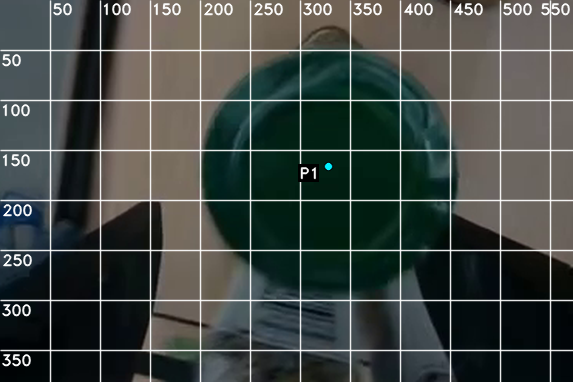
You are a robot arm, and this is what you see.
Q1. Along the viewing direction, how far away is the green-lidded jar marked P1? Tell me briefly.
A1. The green-lidded jar marked P1 sits about 77 millimeters away.

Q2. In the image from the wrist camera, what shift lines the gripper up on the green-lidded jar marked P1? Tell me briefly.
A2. About 3 millimeters right and 25 millimeters up.

